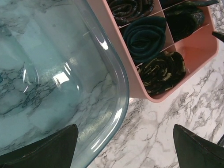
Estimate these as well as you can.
Question: Left of the end effector or right of it, where's the teal roll @ 145,36? Answer in a sentence.
Answer: The side of the gripper that the teal roll @ 145,36 is on is the right.

Question: Tell the distance of the fingers tips to the tray @ 201,47. Answer in a sentence.
Answer: Right now, the tray @ 201,47 is 328 millimeters from the gripper tips.

Question: remaining gripper advance to the teal roll @ 145,36? Answer in a sentence.
Answer: The approach-axis offset between the TCP and the teal roll @ 145,36 is 174 millimeters.

